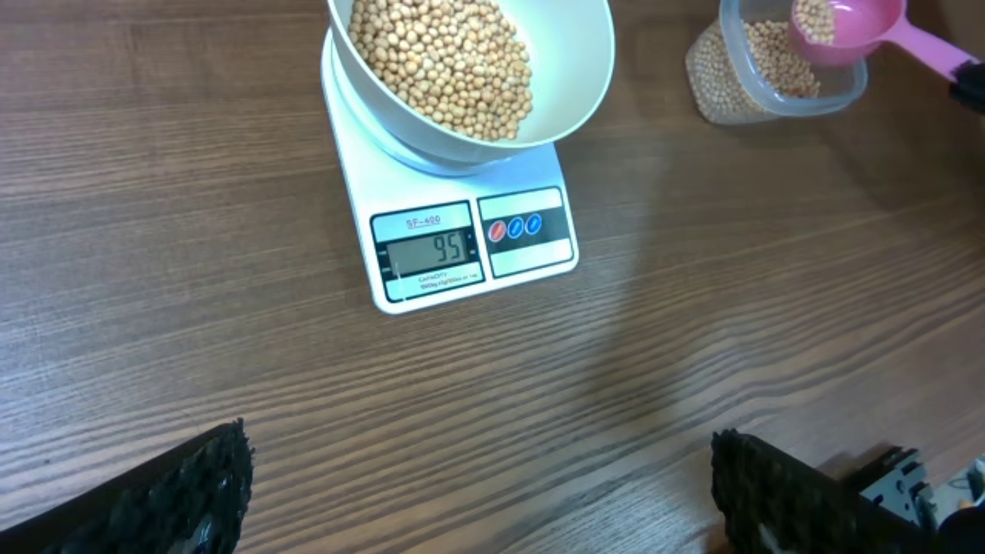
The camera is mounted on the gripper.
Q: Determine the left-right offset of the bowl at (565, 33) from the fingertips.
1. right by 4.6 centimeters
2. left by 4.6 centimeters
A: 1
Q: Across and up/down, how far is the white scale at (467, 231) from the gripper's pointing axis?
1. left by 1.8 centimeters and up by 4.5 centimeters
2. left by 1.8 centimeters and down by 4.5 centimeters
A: 2
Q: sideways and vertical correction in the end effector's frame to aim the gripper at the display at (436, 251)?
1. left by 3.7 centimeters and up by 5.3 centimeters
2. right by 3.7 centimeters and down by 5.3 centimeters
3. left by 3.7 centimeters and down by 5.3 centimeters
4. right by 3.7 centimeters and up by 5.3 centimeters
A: 3
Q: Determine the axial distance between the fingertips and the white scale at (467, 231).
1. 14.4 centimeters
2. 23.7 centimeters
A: 2
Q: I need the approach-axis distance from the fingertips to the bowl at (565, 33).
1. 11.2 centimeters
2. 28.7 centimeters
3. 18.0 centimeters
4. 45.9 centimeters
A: 2
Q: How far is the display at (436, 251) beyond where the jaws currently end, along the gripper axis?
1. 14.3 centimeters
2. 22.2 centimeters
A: 2
